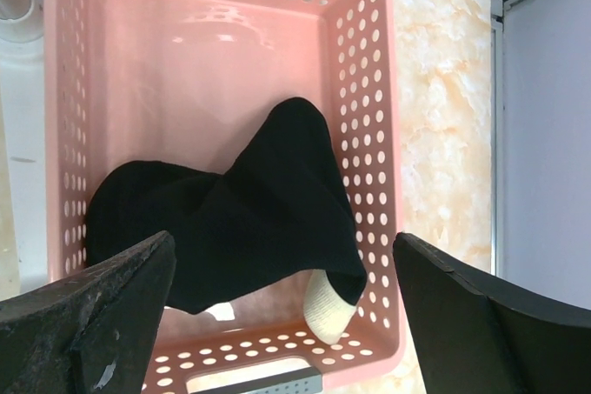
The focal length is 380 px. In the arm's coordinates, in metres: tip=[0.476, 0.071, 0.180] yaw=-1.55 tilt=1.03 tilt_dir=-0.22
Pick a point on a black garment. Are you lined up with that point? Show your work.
Black garment: at (259, 223)
Going straight down, the gripper lands at: (238, 236)
Offset right in the picture ≈ 0.012 m
Offset up in the picture ≈ 0.008 m
Picture right, in the arm's axes = (cos(yaw), sin(yaw)) = (cos(-1.55), sin(-1.55)) = (0.021, -1.000)
Picture up, in the arm's axes = (-sin(yaw), cos(yaw)) = (1.000, 0.021)
Move = offset right × picture right + offset up × picture up = 0.012 × (0.021, -1.000) + 0.008 × (1.000, 0.021) = (0.008, -0.012) m
Target = tip + move = (0.476, 0.071) + (0.008, -0.012) = (0.484, 0.059) m
Distance to move = √(0.008² + (-0.012)²) = 0.014 m
Lined up (within 0.02 m)? 0.014 < 0.02, so yes
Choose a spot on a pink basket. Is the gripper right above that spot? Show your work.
Pink basket: at (180, 52)
Going straight down, the gripper lands at: (238, 236)
Offset right in the picture ≈ -0.033 m
Offset up in the picture ≈ 0.139 m
Picture right, in the arm's axes = (cos(yaw), sin(yaw)) = (cos(-1.55), sin(-1.55)) = (0.021, -1.000)
Picture up, in the arm's axes = (-sin(yaw), cos(yaw)) = (1.000, 0.021)
Move = offset right × picture right + offset up × picture up = -0.033 × (0.021, -1.000) + 0.139 × (1.000, 0.021) = (0.138, 0.036) m
Target = tip + move = (0.476, 0.071) + (0.138, 0.036) = (0.614, 0.107) m
Distance to move = √(0.138² + 0.036²) = 0.143 m
Lined up (within 0.02 m)? 0.143 ≥ 0.02, so no
